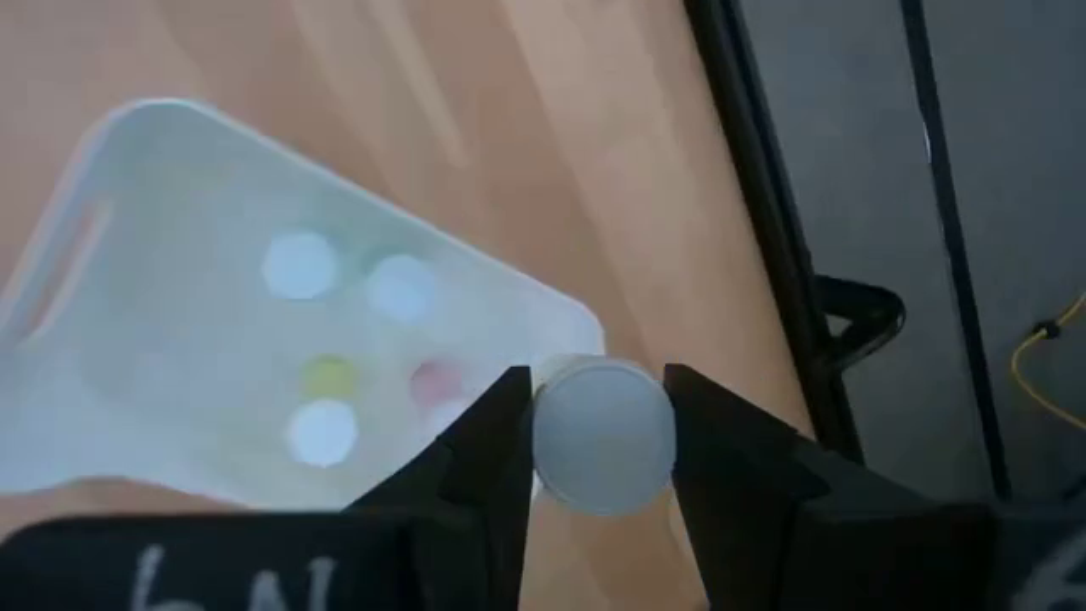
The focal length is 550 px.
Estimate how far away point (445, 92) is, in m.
0.270
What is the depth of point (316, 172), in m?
0.257
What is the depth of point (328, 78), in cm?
25.2
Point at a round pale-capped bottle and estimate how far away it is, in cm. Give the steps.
Position in the image: (598, 435)
Endpoints: (604, 355), (604, 515)
Apparent span = 515 - 355 = 160 px
Real span ≈ 2.6 cm
Depth = focal length × real span / apparent span = 550 × 2.6 / 160 = 8.9 cm
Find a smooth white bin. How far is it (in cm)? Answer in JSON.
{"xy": [153, 255], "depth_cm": 24.0}
